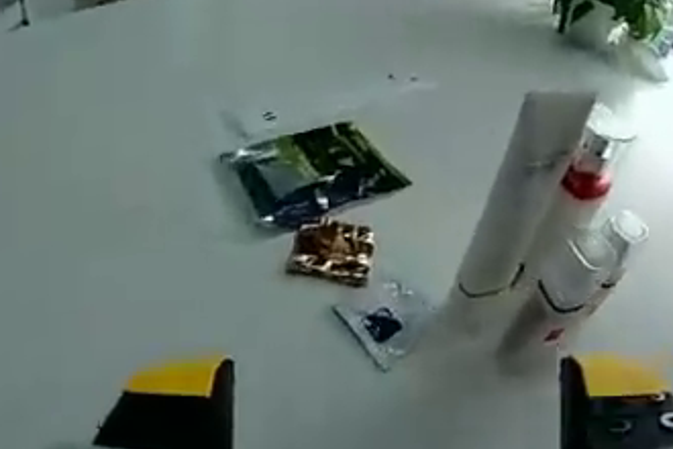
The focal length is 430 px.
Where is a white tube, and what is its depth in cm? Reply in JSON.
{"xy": [523, 188], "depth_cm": 23.2}
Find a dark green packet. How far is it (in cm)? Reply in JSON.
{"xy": [313, 168], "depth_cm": 41.1}
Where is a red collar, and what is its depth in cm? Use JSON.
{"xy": [582, 178], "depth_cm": 25.3}
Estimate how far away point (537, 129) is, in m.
0.209
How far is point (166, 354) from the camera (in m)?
0.236
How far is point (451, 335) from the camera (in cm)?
29.5
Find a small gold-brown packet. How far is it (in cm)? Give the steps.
Pixel: (329, 254)
Endpoints: (293, 242), (371, 258)
Apparent size = √((371 − 293)² + (258 − 242)²) = 80 px
Actual size ≈ 6.4 cm
Distance = focal length × actual size ÷ apparent size = 430 × 6.4 ÷ 80 = 34.4 cm
